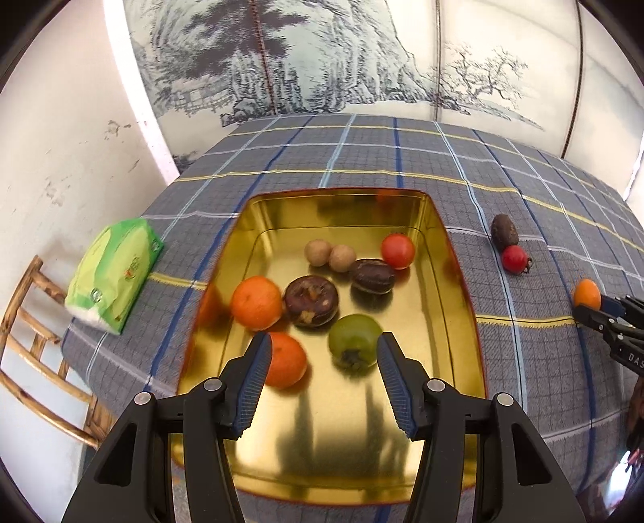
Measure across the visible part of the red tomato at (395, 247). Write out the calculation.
Real size ~ 3.1 cm
Edges: (385, 238), (411, 263)
Size in the image = sqrt((411 - 385)**2 + (263 - 238)**2) = 36 px
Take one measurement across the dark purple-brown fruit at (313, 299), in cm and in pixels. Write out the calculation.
Real size ~ 4.0 cm
Edges: (285, 307), (337, 294)
Size in the image = sqrt((337 - 285)**2 + (307 - 294)**2) = 54 px
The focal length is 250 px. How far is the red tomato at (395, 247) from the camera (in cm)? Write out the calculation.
Depth = focal length * real size / size in the image = 250 * 3.1 / 36 = 21.5 cm
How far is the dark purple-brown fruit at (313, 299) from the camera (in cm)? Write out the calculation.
Depth = focal length * real size / size in the image = 250 * 4.0 / 54 = 18.5 cm
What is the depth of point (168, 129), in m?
0.69
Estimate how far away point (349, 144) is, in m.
0.40
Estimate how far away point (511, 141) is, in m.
0.44
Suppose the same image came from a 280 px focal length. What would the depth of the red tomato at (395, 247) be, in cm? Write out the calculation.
Depth = focal length * real size / size in the image = 280 * 3.1 / 36 = 24.1 cm
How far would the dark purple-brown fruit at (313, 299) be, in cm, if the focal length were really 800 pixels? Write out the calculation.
Depth = focal length * real size / size in the image = 800 * 4.0 / 54 = 59.3 cm
